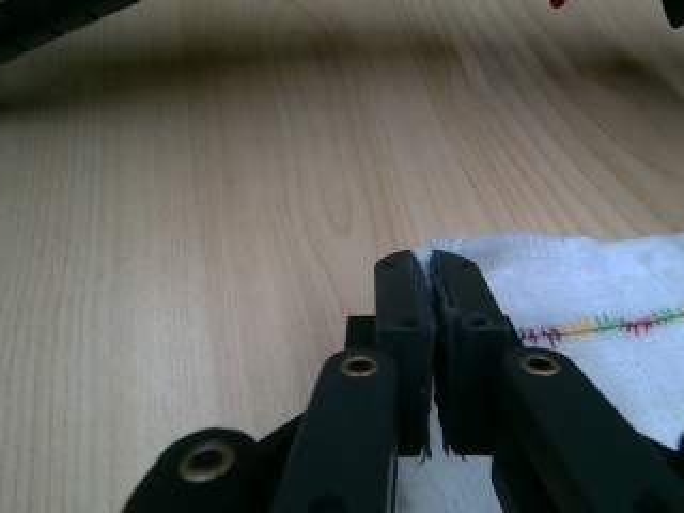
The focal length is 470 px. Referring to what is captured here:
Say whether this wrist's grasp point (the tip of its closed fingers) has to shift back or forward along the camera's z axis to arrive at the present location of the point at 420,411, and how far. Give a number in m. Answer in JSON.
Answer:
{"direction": "back", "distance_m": 0.036}

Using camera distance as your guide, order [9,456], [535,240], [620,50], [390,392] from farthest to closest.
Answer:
[620,50] > [535,240] > [9,456] > [390,392]

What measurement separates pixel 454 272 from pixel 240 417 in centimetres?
6.8

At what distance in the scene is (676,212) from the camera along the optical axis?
0.157 metres

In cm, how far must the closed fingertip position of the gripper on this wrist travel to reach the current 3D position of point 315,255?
4.4

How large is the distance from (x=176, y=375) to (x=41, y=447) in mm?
33

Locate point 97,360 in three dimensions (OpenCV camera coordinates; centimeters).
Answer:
(-6.4, 2.7, 12.8)

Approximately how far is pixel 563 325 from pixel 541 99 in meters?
0.100

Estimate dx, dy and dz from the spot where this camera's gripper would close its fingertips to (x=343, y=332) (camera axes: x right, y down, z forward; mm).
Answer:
(-19, 15, 21)

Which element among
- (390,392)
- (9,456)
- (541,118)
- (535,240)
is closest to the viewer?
(390,392)

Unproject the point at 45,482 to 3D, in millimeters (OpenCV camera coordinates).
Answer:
(-68, 52, 113)

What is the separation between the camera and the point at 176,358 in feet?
0.421

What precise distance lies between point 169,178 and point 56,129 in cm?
4.6

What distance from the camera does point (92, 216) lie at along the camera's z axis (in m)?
0.150

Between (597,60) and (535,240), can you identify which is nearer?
(535,240)

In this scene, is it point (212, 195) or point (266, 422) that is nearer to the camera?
point (266, 422)

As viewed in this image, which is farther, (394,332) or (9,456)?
(9,456)

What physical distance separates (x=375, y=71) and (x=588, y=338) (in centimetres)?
13.0

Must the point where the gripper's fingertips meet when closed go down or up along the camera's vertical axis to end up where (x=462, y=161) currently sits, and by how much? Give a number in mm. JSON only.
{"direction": "up", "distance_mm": 41}

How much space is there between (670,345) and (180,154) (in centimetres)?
16.9

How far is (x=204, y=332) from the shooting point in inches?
5.19

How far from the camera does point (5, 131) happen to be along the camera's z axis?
16.7cm

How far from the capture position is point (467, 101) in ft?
0.598

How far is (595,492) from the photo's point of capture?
45 millimetres

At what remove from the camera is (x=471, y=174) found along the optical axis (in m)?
0.163

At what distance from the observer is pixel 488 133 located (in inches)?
6.83

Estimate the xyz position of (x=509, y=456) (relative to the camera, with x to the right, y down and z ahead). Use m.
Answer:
(0.026, 0.031, 0.069)
